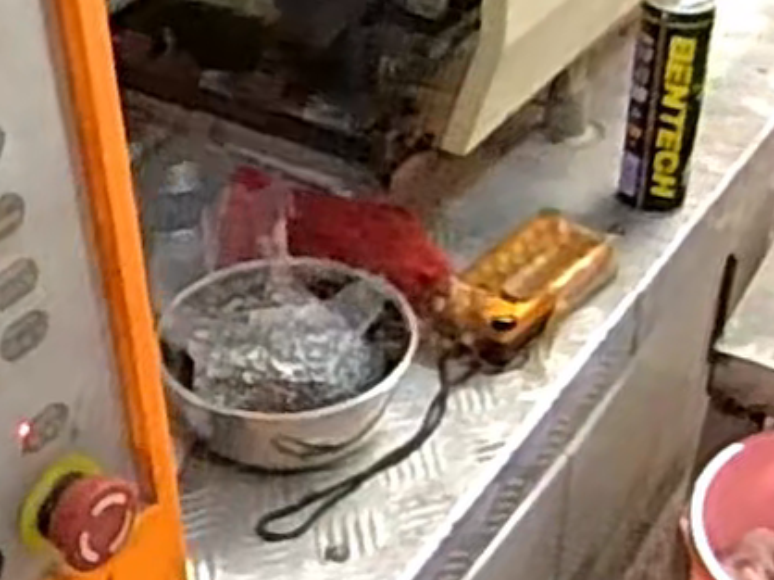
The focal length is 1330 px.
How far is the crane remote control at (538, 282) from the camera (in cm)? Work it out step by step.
Edges: (449, 350), (608, 235)
True size parallel to the image plane ~ 16.2 cm
Size in pixels = sqrt((608 - 449)**2 + (350 - 235)**2) = 196 px
Distance from the camera = focal length * true size / size in pixels = 1330 * 16.2 / 196 = 109.9 cm
